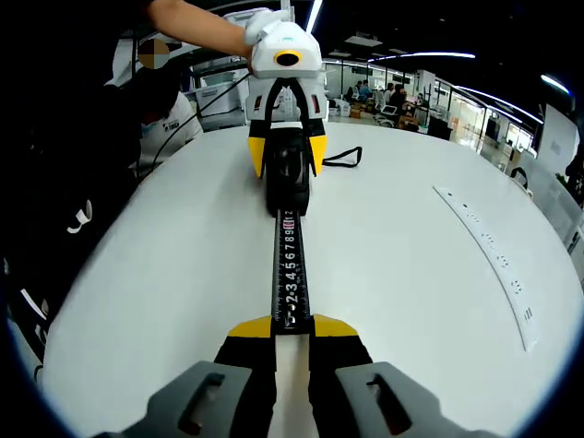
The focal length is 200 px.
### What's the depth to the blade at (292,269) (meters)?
0.144m from the camera.

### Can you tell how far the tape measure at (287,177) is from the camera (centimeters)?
It's about 18.4cm away.

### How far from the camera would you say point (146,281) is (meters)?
It's about 0.144m away.

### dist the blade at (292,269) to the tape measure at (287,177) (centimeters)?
Roughly 8.8cm.

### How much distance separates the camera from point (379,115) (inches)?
Around 146.8in.

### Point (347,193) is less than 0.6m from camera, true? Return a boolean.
true

